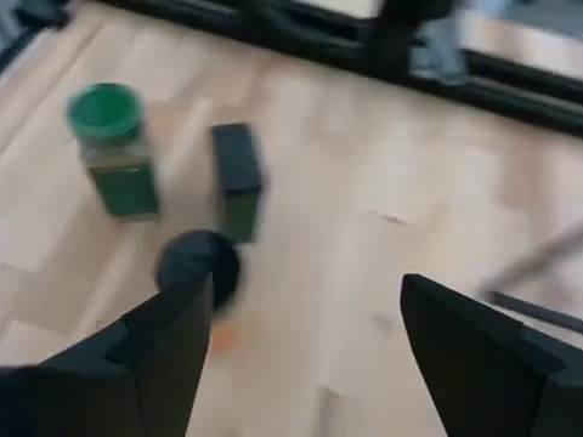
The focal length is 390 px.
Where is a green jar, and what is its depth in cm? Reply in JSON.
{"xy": [105, 108], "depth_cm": 24.7}
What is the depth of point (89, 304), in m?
0.287
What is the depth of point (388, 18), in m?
0.386
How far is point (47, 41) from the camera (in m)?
0.409
